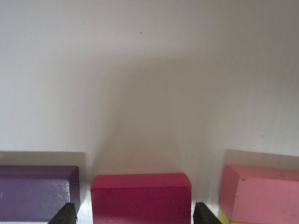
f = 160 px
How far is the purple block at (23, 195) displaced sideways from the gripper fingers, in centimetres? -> 6.5 centimetres to the left
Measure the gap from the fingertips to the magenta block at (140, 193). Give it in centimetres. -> 1.4 centimetres
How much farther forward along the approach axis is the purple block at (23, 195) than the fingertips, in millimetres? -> 6 millimetres
